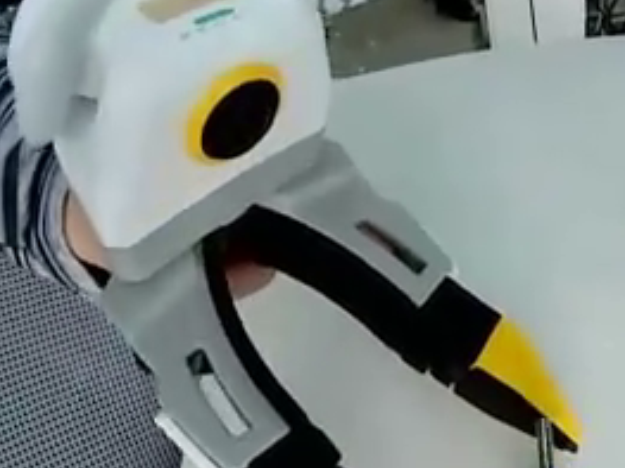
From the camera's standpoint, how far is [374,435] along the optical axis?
0.663 feet

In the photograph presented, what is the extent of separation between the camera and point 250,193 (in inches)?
5.74

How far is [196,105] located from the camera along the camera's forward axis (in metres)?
0.104

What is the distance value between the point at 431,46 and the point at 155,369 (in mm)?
3080

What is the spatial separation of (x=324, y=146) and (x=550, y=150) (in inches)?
8.49

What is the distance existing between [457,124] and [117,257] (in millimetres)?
321

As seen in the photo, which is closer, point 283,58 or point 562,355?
point 283,58

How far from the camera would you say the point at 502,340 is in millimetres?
142

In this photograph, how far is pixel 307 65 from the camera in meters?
0.119

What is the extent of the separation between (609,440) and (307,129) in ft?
0.509

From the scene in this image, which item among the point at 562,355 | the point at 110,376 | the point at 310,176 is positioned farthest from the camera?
the point at 110,376

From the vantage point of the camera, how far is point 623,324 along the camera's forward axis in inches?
7.50

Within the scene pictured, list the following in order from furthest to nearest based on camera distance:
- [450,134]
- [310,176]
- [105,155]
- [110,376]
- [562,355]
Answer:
[450,134]
[110,376]
[562,355]
[310,176]
[105,155]

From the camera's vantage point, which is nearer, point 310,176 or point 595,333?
point 310,176

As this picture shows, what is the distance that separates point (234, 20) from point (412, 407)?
0.169 meters

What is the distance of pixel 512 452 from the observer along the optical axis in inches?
6.67

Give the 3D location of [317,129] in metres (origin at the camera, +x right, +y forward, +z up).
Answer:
(0.000, 0.145, 0.030)

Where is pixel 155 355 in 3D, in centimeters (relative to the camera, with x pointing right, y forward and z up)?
(-4.4, 13.0, -3.0)

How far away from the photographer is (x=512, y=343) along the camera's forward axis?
0.467ft

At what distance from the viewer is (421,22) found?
337.7 cm

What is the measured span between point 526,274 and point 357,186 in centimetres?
12.2

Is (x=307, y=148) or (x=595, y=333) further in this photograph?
(x=595, y=333)

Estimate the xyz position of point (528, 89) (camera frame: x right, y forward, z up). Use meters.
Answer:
(0.179, 0.401, 0.132)
